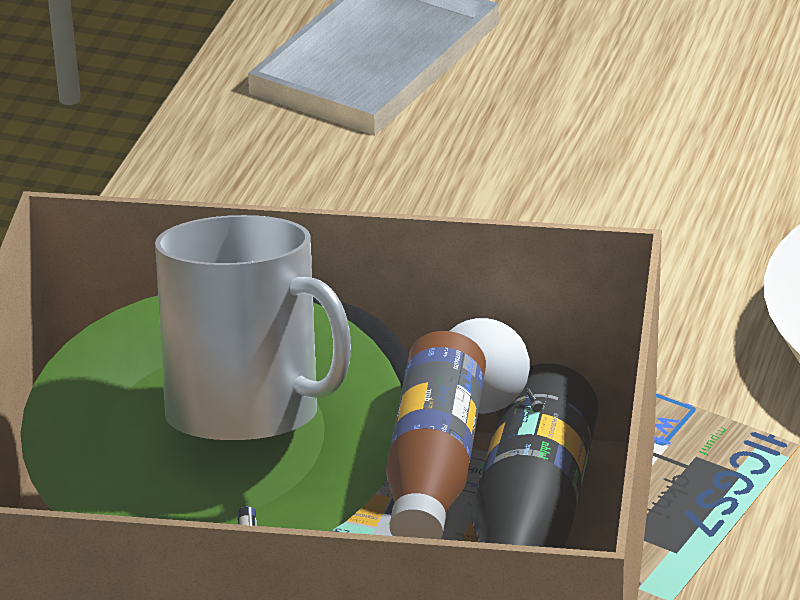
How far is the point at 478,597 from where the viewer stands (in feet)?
5.32

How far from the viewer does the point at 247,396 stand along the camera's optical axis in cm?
170.7

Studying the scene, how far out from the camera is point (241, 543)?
1620 millimetres

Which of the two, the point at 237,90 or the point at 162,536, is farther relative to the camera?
the point at 237,90

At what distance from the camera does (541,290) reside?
1.86m

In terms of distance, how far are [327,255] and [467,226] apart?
9.3cm

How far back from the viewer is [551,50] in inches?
90.82

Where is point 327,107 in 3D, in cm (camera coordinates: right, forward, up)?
(-5.4, 223.0, 14.4)

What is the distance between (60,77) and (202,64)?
1.59 m

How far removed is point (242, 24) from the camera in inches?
92.44

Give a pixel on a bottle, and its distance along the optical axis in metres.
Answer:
(537,461), 1.764 metres

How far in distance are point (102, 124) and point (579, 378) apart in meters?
2.06

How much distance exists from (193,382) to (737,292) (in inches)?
19.46

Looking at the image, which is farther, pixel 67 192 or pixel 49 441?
pixel 67 192

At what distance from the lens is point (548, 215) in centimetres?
213.3

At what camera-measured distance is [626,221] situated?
212.5cm

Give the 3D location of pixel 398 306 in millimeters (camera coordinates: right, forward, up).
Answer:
(-1, 1883, -4)

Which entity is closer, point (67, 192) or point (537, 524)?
point (537, 524)
